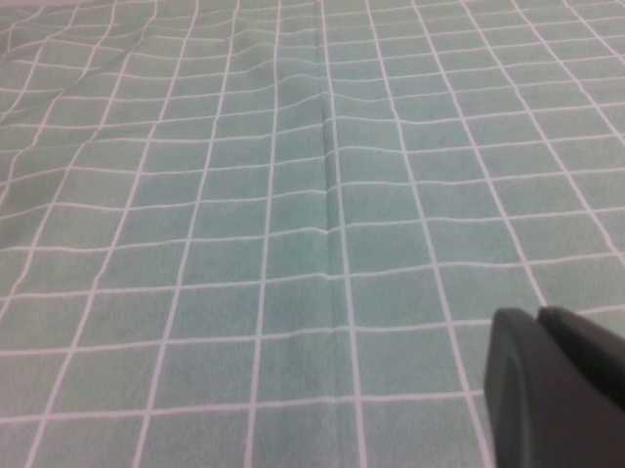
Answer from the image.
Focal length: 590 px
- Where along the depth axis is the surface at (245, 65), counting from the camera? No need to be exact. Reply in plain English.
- Depth: 527mm.
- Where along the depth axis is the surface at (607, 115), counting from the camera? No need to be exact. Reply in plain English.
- Depth: 404mm.
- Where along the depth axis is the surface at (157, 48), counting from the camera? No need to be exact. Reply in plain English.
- Depth: 576mm.
